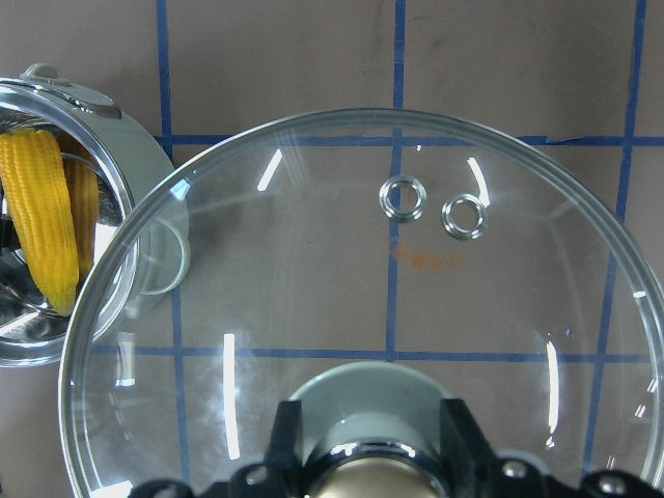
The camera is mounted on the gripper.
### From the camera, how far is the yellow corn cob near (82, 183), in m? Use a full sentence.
The yellow corn cob near (82, 183) has a depth from the camera of 0.471 meters.

